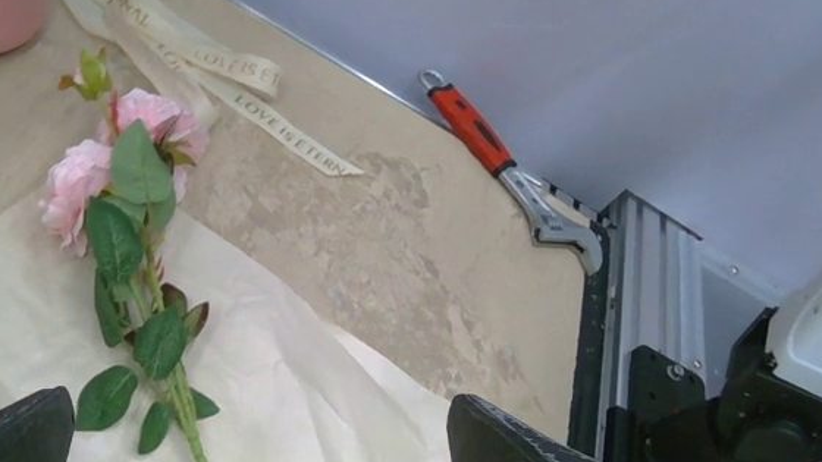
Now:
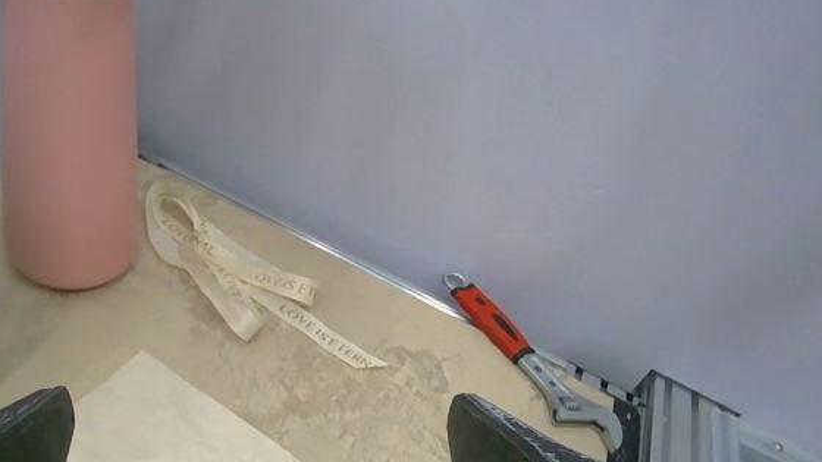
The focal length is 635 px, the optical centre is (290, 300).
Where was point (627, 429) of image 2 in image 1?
[603, 250]
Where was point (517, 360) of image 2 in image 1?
[498, 173]
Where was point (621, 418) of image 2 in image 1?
[597, 239]
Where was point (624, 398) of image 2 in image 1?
[595, 219]
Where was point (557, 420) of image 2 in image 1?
[539, 240]
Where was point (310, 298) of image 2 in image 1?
[273, 87]
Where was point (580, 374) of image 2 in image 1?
[555, 192]
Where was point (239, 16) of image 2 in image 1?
out of view
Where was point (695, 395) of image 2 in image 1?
[663, 217]
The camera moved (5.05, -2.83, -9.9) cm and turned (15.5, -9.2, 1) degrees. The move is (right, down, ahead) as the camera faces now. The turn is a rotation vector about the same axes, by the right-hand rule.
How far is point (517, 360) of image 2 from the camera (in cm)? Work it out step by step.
In image 1: (498, 173)
Lens distortion: small
Without the rotation = (498, 173) rotated by (-15.5, 9.2, -1) degrees = (613, 339)
Parallax in x = 613 - 517 = 96 px
Pixels from centre = 613 - 290 = 323 px
Depth = (focal length × move right - pixels from centre × move ahead) / parallax = (635 × 5.05 - 323 × (-9.9)) / 96 = (3206.75 - (-3197.7)) / 96 = 6404.45 / 96 = 66.7 cm
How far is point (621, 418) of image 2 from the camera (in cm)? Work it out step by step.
In image 1: (597, 239)
Lens distortion: small
Without the rotation = (597, 239) rotated by (-15.5, 9.2, -1) degrees = (739, 408)
Parallax in x = 739 - 621 = 118 px
Pixels from centre = 739 - 290 = 449 px
Depth = (focal length × move right - pixels from centre × move ahead) / parallax = (635 × 5.05 - 449 × (-9.9)) / 118 = (3206.75 - (-4445.1)) / 118 = 7651.85 / 118 = 64.8 cm
